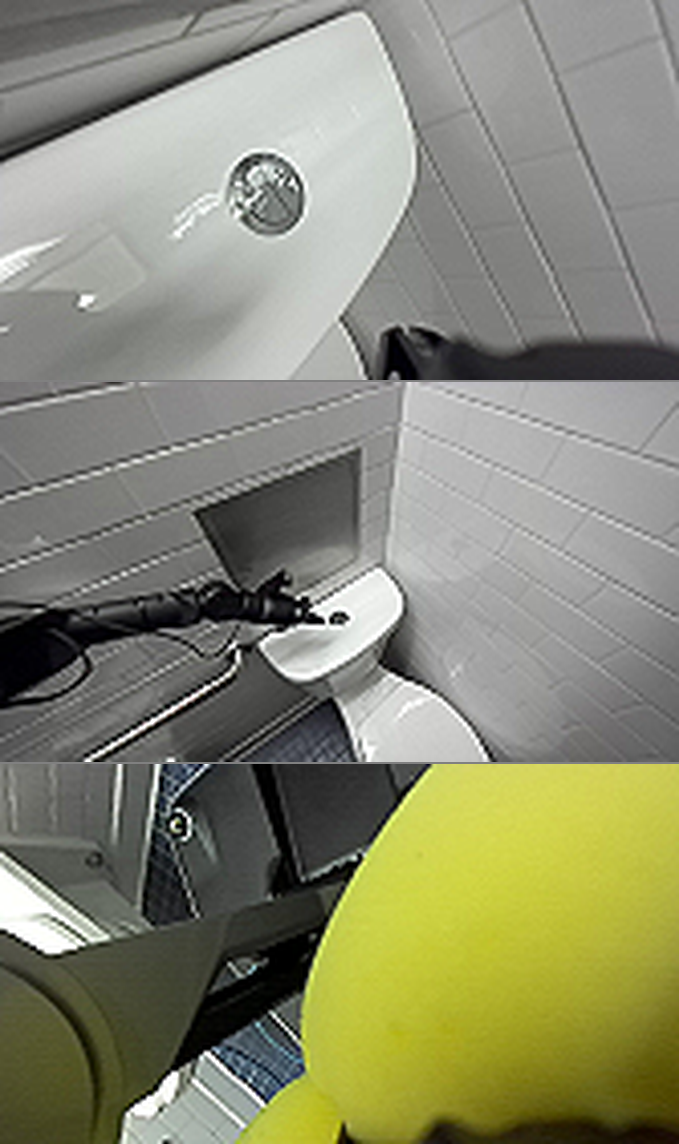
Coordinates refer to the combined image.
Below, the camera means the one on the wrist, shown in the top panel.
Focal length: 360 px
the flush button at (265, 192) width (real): 2 in
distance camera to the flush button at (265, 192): 10 in
